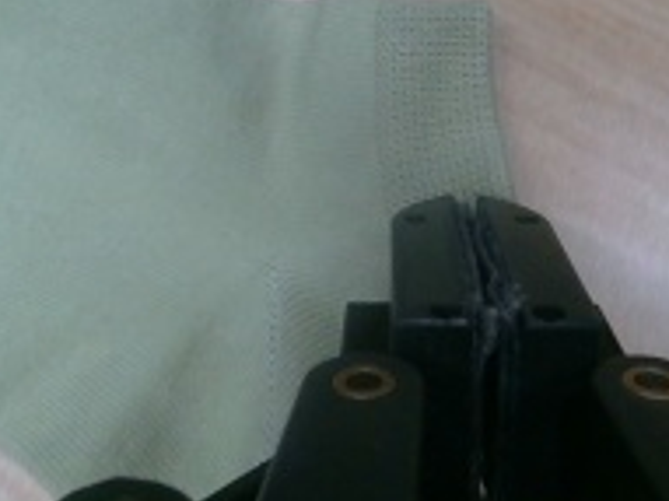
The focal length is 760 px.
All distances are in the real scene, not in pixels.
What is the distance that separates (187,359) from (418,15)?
6.5 centimetres

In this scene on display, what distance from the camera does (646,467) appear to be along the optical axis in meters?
0.060

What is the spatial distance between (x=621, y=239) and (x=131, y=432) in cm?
7.6

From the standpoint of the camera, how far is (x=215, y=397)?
0.094 meters

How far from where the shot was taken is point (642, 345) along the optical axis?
0.113 metres

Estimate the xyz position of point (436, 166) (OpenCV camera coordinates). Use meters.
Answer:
(0.014, -0.011, 0.099)

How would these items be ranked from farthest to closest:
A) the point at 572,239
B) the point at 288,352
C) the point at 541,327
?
the point at 572,239
the point at 288,352
the point at 541,327

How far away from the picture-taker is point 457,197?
0.324 ft

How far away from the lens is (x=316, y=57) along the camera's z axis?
0.393ft

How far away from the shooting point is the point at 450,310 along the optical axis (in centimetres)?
7.7

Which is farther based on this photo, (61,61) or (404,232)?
(61,61)

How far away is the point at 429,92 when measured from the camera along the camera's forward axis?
0.106 metres

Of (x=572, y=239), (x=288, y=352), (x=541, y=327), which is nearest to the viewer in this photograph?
(x=541, y=327)

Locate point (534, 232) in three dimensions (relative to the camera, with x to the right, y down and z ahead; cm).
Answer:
(2.4, -0.2, 9.0)

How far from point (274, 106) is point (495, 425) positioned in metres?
0.059

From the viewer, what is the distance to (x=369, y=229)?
0.098 meters

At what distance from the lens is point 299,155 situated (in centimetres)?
10.1

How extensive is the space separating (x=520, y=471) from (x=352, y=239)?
3.5 centimetres

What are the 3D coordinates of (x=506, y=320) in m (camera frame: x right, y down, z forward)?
(0.018, 0.007, 0.078)

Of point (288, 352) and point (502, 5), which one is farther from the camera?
point (502, 5)

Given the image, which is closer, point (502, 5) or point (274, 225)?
point (274, 225)

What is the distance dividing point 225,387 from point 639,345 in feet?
0.204
